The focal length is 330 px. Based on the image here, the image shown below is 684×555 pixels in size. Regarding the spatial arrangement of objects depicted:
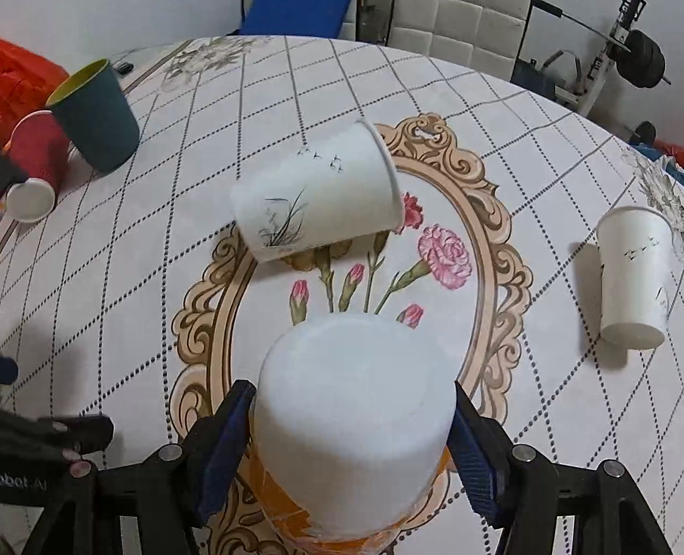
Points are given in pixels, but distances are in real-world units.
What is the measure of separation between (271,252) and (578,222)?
10.20 inches

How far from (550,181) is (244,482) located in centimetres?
34.2

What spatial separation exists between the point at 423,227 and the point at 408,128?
0.11 meters

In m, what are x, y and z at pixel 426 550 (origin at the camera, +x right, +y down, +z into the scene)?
(0.048, 0.154, 0.137)

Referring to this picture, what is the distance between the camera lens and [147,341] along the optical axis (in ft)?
0.63

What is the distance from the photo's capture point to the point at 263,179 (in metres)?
0.18

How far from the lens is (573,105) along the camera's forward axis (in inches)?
56.21

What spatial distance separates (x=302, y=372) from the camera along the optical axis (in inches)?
3.81

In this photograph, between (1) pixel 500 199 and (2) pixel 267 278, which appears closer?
(2) pixel 267 278

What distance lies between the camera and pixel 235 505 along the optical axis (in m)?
0.15

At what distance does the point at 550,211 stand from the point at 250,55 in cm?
40.4

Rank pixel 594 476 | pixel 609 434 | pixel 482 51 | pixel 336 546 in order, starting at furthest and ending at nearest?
pixel 482 51
pixel 609 434
pixel 336 546
pixel 594 476

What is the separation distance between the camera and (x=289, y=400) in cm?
9.2

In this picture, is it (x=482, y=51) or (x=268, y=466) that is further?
(x=482, y=51)

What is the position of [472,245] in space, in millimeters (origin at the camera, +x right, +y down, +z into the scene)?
(93, -24, 225)

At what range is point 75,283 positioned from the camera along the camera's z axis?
8.38 inches

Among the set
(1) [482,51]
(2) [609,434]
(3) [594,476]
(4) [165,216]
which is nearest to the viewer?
(3) [594,476]

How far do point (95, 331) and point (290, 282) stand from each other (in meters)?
0.15

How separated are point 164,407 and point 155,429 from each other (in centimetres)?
1.6

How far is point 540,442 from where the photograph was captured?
163mm

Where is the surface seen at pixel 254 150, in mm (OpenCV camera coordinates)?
(-76, -112, 268)

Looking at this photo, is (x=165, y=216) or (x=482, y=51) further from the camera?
(x=482, y=51)

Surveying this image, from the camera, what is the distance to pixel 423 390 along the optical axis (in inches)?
3.67
